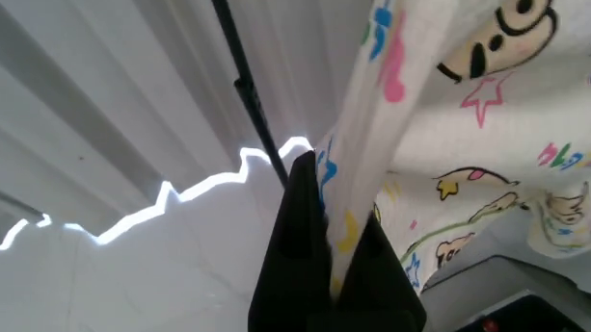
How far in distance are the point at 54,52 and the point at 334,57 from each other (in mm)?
792

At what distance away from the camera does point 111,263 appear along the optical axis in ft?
3.77

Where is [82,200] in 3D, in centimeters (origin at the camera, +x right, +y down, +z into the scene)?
(-77.4, 12.6, 111.1)

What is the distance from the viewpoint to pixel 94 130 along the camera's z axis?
947mm

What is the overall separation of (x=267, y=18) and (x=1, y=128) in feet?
2.62

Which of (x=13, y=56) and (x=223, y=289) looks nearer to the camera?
(x=13, y=56)

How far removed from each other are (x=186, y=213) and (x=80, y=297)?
0.47 m

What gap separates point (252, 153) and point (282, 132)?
15.7cm

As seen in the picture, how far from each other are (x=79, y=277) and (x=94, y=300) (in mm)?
118

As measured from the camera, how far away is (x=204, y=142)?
1131 millimetres

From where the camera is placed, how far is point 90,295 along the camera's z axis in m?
1.10

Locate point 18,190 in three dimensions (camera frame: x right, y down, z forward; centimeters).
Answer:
(-93.0, 8.1, 102.1)

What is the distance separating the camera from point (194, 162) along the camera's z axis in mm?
1193

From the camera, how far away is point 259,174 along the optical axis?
4.118 ft

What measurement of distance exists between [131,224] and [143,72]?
25.24 inches

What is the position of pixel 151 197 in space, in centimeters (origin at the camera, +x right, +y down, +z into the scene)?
(-57.4, 12.8, 123.5)

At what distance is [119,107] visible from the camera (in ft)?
3.05

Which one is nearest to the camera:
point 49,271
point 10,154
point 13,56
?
point 13,56

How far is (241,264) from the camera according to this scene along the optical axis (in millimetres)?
1085

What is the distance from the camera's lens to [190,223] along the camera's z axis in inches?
46.67

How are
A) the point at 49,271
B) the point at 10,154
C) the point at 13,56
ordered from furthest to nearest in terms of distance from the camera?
the point at 49,271, the point at 10,154, the point at 13,56

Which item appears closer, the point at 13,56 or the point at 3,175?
the point at 13,56
